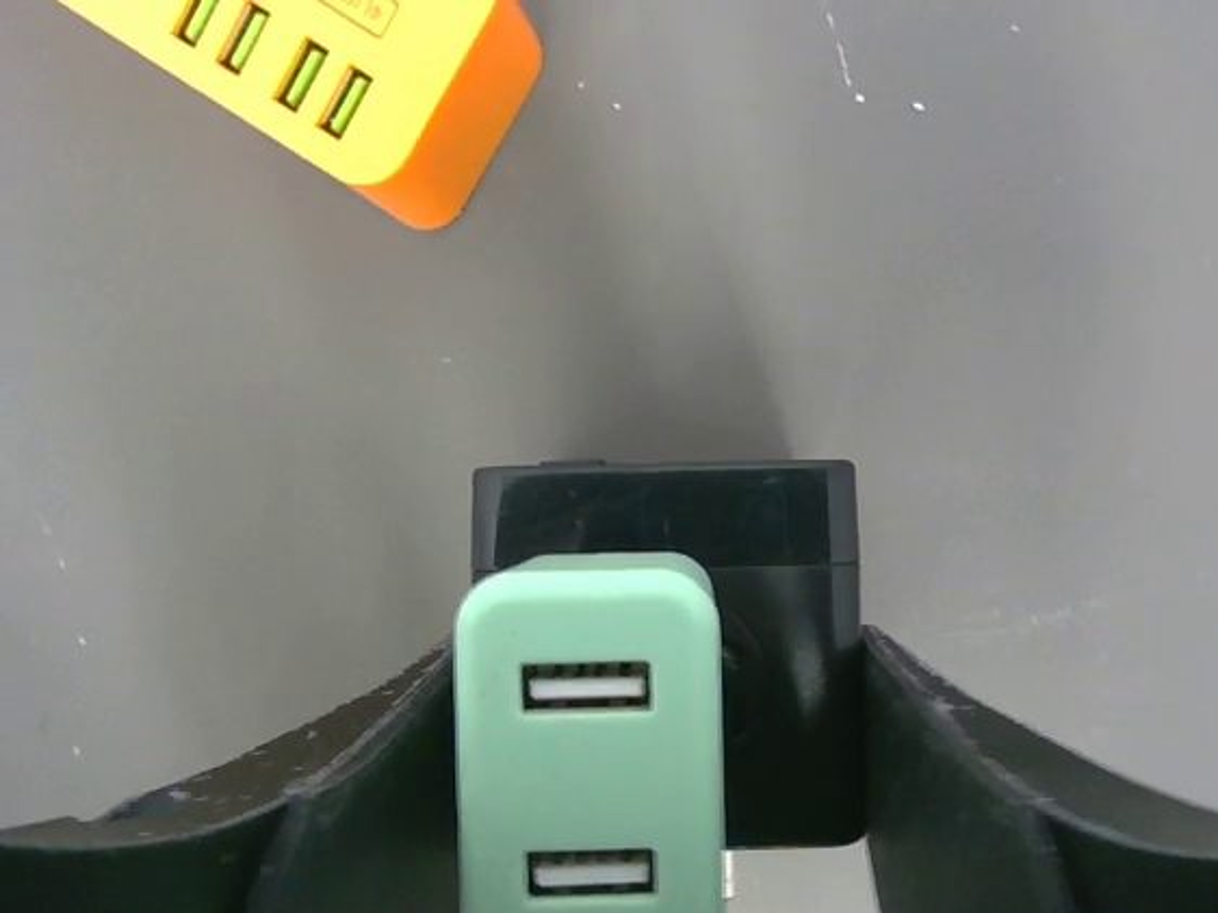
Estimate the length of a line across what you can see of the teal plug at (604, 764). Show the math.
True size ~ 2.9 cm
Edge pixels: (461, 767), (721, 763)
Apparent size = sqrt((721 - 461)**2 + (767 - 763)**2) = 260 px
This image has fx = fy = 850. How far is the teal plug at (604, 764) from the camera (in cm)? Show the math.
Depth = focal length * true size / apparent size = 850 * 2.9 / 260 = 9.5 cm
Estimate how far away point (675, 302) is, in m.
0.183
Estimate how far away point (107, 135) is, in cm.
18.7
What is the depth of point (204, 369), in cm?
19.1
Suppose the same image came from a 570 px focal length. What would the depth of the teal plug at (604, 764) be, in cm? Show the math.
Depth = focal length * true size / apparent size = 570 * 2.9 / 260 = 6.4 cm
